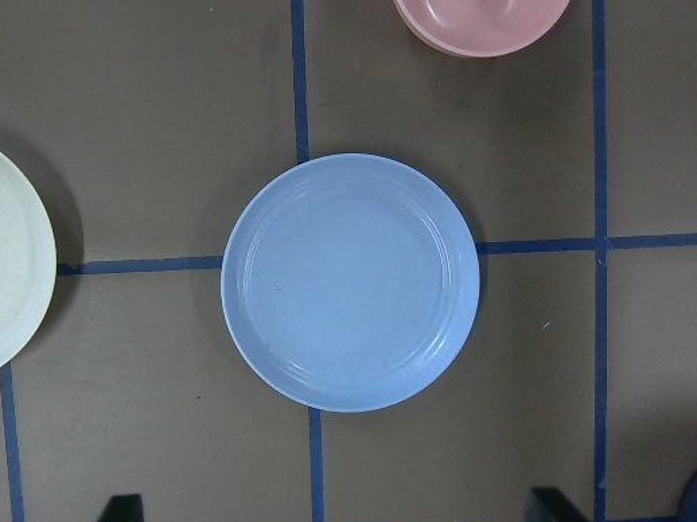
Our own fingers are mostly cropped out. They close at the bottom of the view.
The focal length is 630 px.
the pink plate @ 483,7 horizontal side vs hand: right
L/R offset from the gripper to the light blue plate @ 351,265: right 0.04 m
the light blue plate @ 351,265 along-axis offset from the jaw tips: 0.34 m
the pink plate @ 483,7 along-axis offset from the jaw tips: 0.35 m
